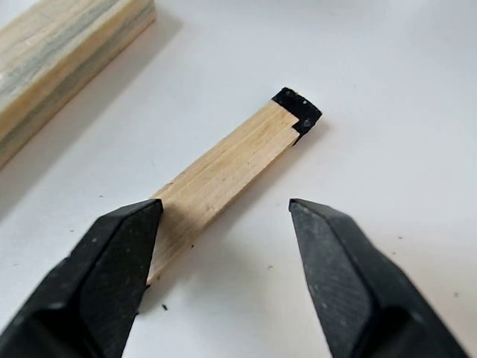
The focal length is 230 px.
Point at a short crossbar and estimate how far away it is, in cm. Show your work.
Location: (223, 168)
Opposite edges: (196, 160), (234, 199)
Size in the image = sqrt((234 - 196)^2 + (199 - 160)^2) = 54 px
True size: about 2.7 cm
Distance = focal length * true size / size in the image = 230 * 2.7 / 54 = 11.5 cm
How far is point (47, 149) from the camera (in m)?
0.12
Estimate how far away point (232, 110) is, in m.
0.13
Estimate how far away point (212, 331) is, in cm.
9.3
